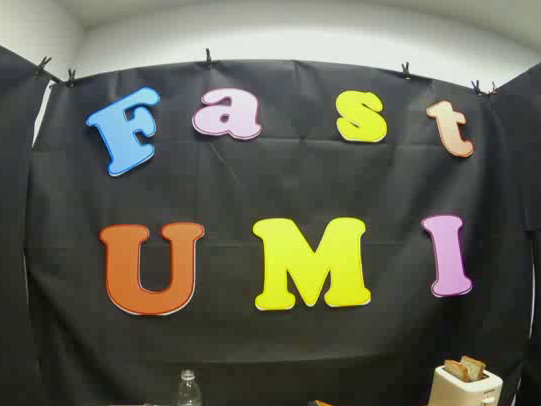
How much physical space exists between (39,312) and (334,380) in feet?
3.037

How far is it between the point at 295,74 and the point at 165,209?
0.698m

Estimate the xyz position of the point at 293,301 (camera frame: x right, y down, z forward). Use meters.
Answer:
(0.066, 0.305, 0.844)

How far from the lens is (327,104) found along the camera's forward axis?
1034 mm

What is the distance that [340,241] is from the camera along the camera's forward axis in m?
0.906

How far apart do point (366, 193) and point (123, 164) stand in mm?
756

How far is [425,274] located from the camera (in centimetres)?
85.4

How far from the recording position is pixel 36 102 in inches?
34.22

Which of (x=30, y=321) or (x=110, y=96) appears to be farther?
(x=110, y=96)

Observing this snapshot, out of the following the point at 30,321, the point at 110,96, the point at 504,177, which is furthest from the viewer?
the point at 110,96

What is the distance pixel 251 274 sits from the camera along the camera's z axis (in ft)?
2.817

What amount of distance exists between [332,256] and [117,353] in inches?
27.54

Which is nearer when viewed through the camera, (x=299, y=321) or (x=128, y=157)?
(x=299, y=321)

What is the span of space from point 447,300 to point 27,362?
1287mm

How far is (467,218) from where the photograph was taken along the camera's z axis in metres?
0.880

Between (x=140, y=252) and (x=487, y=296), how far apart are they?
1068 millimetres

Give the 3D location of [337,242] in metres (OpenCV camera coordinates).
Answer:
(0.193, 0.122, 0.905)

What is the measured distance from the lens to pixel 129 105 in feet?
3.300

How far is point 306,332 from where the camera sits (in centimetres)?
82.0

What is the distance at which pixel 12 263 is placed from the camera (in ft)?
2.265

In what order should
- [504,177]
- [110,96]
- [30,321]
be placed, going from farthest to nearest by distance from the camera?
1. [110,96]
2. [504,177]
3. [30,321]

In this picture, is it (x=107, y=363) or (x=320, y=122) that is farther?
(x=320, y=122)

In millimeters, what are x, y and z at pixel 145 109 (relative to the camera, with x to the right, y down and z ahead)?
(-410, -384, 1008)
